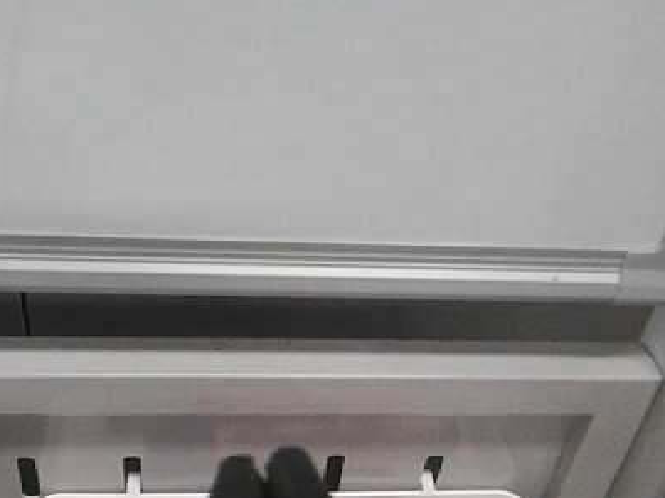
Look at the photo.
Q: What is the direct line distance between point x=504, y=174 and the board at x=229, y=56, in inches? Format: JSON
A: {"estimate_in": 3.5}
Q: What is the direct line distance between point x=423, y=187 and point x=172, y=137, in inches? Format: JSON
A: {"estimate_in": 3.0}
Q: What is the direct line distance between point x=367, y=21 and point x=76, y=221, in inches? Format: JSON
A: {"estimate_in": 4.1}
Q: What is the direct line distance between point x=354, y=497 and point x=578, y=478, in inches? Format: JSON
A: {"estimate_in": 3.6}
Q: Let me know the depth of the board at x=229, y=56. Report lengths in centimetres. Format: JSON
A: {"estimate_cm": 22.1}
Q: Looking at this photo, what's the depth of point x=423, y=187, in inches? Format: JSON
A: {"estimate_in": 10.0}
